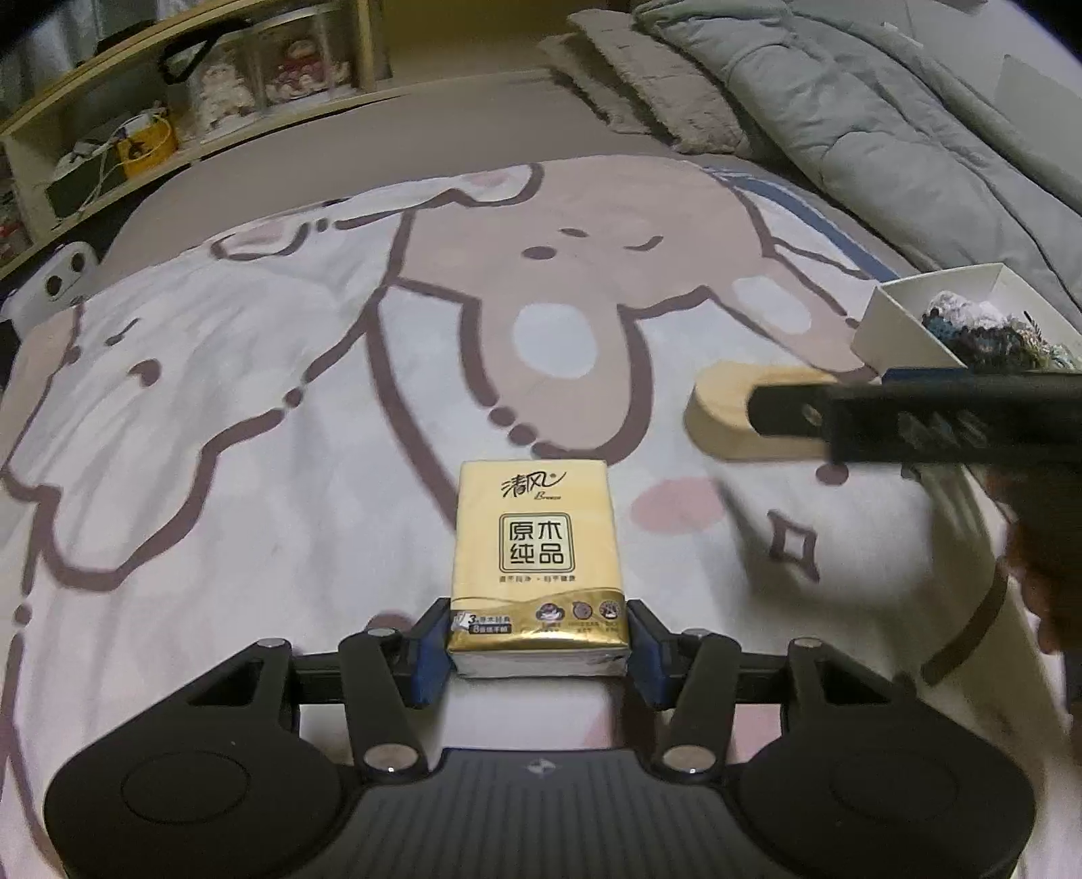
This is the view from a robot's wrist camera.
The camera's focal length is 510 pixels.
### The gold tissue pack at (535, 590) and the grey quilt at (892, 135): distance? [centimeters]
71.0cm

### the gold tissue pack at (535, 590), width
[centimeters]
4.7cm

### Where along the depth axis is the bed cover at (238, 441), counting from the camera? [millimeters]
213mm

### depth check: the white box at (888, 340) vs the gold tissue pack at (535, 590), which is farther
The white box

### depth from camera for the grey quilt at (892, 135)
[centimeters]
39.7cm

